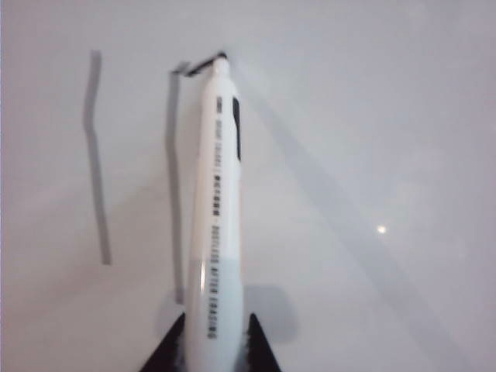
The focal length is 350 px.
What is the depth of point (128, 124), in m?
0.172
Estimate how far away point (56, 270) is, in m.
0.229
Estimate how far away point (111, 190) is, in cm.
18.9
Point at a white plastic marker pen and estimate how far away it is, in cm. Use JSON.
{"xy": [214, 296], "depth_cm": 8.4}
